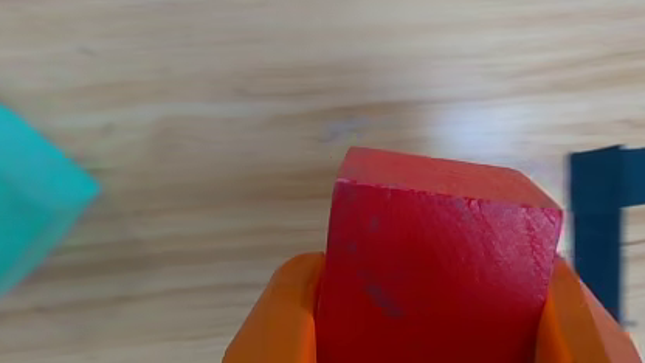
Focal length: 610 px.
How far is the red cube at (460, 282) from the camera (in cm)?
10.8
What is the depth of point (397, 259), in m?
0.11
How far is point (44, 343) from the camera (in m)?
0.21
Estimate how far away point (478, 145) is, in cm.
20.2
